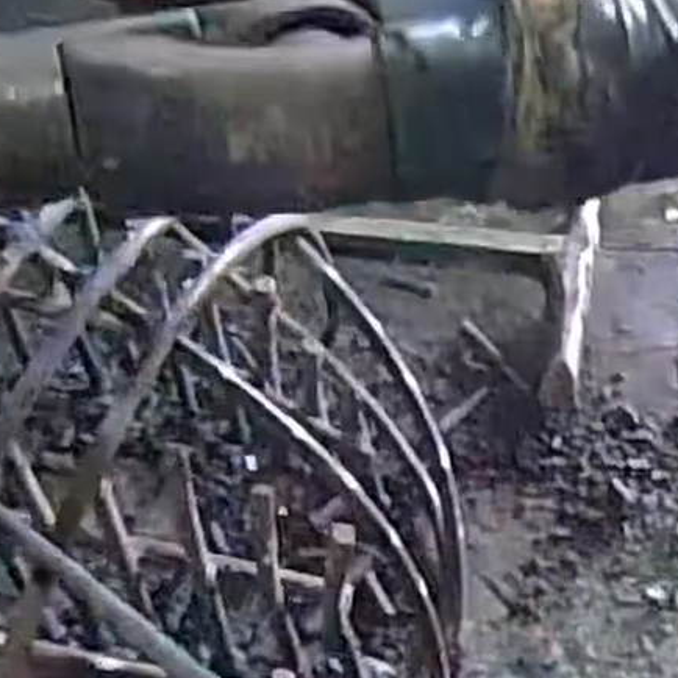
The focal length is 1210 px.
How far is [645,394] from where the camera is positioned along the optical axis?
417 millimetres

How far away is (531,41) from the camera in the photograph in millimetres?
173

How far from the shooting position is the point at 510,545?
0.385 meters

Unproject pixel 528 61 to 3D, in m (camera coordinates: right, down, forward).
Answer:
(0.028, -0.040, 0.173)

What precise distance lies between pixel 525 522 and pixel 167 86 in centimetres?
25.2

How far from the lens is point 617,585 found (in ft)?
1.221

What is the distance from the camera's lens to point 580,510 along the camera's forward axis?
391 mm

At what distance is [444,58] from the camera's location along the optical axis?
6.89 inches

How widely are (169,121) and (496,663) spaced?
0.768 ft

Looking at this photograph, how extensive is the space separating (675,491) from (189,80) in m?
0.268

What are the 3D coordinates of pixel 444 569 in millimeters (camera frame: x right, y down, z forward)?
(33, 72, 389)

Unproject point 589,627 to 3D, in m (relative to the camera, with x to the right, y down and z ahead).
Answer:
(0.073, 0.083, 0.364)

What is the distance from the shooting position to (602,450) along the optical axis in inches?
15.92

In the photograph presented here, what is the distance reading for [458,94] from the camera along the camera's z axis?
17.5 centimetres

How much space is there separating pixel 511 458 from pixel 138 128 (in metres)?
0.256

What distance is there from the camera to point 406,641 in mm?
365

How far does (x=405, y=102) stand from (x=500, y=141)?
1.5 cm
